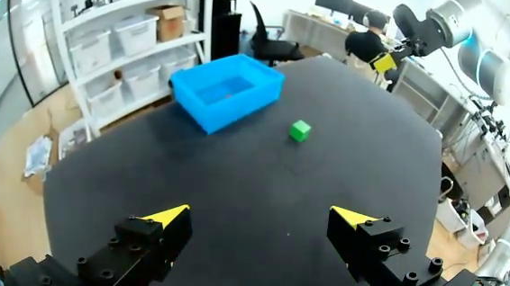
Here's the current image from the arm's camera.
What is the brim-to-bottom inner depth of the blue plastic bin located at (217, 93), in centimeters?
roughly 6.8 centimeters
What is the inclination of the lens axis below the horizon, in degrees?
roughly 48 degrees
